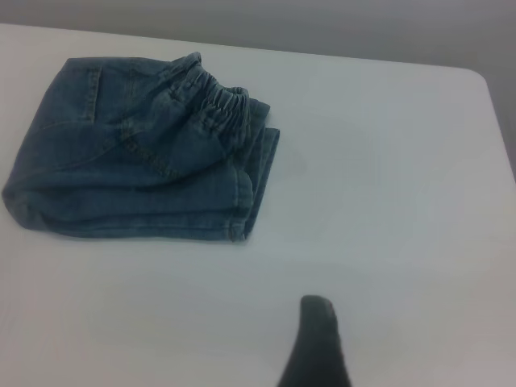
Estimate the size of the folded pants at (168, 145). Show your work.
True size: about 29.1 cm
Opposite edges: (22, 142), (275, 148)
Size in the image = sqrt((275 - 22)^2 + (148 - 142)^2) = 253 px
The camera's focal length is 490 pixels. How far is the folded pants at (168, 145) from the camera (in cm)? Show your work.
Depth = focal length * true size / size in the image = 490 * 29.1 / 253 = 56.4 cm
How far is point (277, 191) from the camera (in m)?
0.575
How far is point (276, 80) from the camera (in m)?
0.712
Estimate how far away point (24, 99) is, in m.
0.651
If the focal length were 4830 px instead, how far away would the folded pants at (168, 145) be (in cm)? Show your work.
Depth = focal length * true size / size in the image = 4830 * 29.1 / 253 = 555.5 cm
